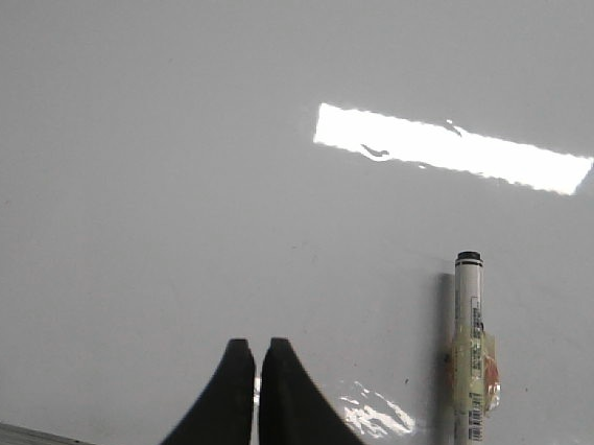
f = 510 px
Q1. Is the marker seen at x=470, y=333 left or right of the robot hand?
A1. Right

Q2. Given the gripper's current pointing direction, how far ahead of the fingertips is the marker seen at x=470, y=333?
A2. 15.4 cm

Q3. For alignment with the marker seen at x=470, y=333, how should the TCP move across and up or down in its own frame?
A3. Right: 12.1 cm; down: 8.5 cm

